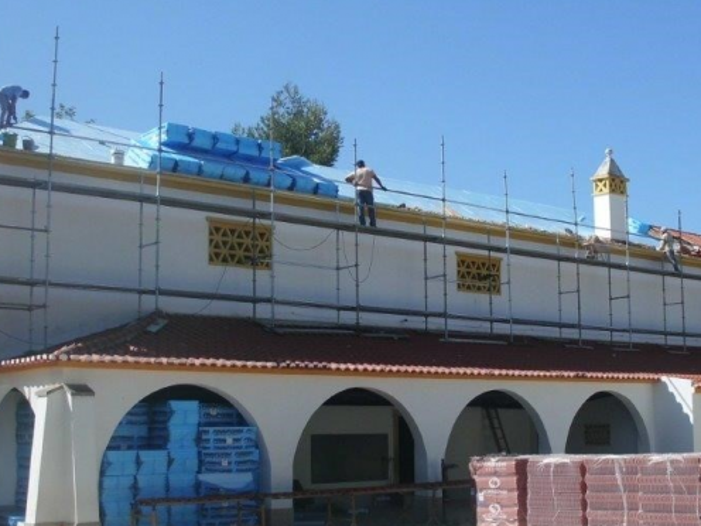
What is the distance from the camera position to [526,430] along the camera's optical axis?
83.6ft

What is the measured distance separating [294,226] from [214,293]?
2324mm

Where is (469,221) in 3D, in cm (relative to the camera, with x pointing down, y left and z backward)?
(-89, -255, -2385)

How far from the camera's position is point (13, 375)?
52.7 ft

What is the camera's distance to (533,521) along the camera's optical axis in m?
13.8

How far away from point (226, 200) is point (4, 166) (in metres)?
4.06

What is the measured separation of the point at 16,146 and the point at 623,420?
13.6 m

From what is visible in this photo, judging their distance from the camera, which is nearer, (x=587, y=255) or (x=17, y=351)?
(x=17, y=351)

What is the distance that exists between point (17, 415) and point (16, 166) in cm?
394

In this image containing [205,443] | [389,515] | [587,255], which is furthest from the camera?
[587,255]

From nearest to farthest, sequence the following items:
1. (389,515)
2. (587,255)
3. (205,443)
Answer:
(205,443)
(389,515)
(587,255)

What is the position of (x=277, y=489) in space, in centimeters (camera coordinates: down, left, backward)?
(343, 110, -1696)

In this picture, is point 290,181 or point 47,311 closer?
point 47,311

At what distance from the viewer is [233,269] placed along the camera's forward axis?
20.3 m

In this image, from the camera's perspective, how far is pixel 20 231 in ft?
58.6

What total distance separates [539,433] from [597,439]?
12.8 ft

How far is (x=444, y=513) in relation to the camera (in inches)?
775

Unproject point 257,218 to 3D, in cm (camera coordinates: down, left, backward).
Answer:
(-80, 167, -2022)

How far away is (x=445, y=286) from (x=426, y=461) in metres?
5.06

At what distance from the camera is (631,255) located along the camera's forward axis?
27.7m

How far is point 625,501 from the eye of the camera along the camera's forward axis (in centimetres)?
1272

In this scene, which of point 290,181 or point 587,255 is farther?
point 587,255

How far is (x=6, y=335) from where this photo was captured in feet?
57.7
